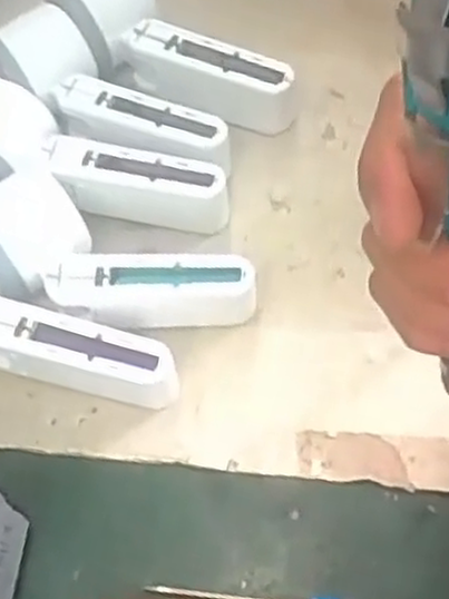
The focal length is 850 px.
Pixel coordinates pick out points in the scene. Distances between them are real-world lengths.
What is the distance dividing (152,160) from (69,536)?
19.9 cm

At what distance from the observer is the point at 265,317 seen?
1.476 feet

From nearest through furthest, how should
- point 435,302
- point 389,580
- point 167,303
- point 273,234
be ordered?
point 435,302 < point 389,580 < point 167,303 < point 273,234

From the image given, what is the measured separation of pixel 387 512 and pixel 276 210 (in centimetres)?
18.1

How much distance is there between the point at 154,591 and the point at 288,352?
0.136 m

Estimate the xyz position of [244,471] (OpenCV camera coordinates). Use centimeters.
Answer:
(1.0, 8.3, 41.0)

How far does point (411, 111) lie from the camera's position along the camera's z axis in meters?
0.211

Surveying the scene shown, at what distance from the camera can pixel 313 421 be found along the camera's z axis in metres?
0.420

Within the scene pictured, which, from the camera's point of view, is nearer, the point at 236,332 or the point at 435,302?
the point at 435,302

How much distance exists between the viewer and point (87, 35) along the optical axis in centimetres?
51.8

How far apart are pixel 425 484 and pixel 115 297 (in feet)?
0.572

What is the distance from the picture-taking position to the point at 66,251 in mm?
432

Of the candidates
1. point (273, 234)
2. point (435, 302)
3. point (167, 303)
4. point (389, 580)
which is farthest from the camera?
point (273, 234)

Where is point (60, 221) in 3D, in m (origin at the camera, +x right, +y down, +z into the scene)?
(-0.086, -0.041, 0.443)

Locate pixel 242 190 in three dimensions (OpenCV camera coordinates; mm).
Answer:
(10, -63, 492)

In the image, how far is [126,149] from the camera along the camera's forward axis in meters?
0.464

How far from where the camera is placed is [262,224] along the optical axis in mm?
482

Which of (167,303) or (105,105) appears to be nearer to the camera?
(167,303)

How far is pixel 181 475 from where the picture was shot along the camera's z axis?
0.411m

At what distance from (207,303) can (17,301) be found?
9.5cm

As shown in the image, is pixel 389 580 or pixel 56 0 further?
pixel 56 0

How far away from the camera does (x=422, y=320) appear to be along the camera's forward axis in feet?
0.831

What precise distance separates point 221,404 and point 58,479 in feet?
0.290
